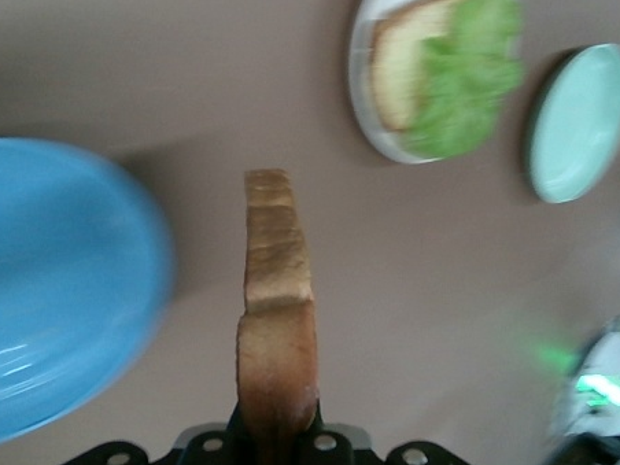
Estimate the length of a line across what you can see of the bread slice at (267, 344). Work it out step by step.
Real size ≈ 1.8 cm
Edge pixels: (237, 344), (316, 344)
Apparent size = 316 − 237 = 79 px
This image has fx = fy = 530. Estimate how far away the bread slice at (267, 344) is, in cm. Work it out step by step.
Distance from the camera = focal length × real size ÷ apparent size = 530 × 1.8 ÷ 79 = 12.1 cm
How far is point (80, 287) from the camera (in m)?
0.360
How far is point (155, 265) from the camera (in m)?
0.375
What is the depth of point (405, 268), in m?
0.581
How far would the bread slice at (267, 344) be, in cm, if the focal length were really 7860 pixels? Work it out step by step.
Distance from the camera = focal length × real size ÷ apparent size = 7860 × 1.8 ÷ 79 = 179.1 cm
